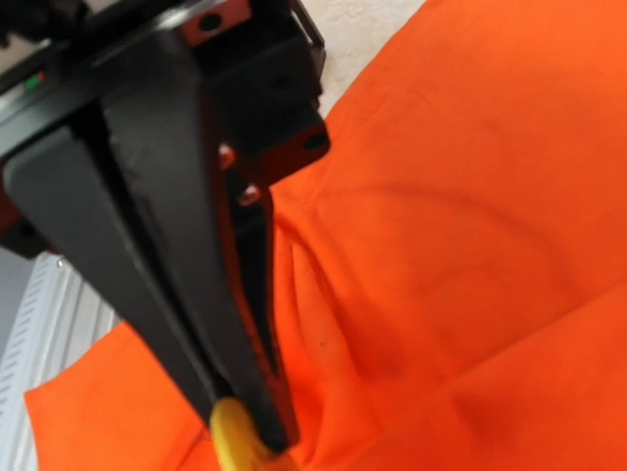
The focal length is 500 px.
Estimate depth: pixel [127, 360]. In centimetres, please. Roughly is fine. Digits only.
28
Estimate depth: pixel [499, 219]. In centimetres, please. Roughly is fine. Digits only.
21
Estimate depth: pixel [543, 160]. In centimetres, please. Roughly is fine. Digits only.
22
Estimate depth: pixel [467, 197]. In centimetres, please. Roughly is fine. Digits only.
23
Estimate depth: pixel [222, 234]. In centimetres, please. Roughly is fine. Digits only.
9
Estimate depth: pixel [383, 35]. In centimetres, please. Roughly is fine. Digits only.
39
